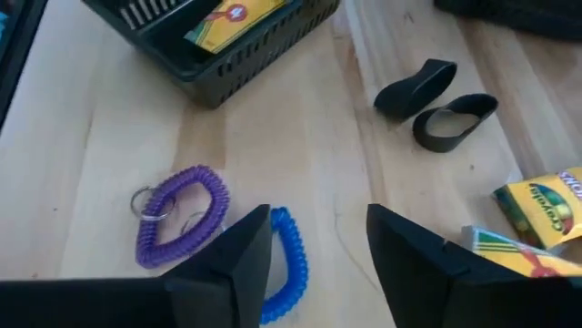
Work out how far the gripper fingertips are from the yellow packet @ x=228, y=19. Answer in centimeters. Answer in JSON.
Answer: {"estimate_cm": 15.7}
